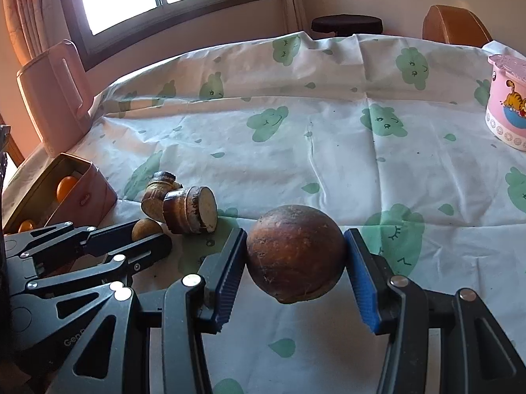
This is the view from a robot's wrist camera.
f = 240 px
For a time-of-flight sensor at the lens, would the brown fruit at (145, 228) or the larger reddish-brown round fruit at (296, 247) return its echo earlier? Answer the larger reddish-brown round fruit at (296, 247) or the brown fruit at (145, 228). the larger reddish-brown round fruit
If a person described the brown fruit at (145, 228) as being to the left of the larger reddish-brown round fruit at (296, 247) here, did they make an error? no
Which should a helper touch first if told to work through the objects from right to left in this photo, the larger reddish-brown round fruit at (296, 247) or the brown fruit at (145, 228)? the larger reddish-brown round fruit
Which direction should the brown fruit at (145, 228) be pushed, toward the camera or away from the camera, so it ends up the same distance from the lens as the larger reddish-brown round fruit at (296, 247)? toward the camera
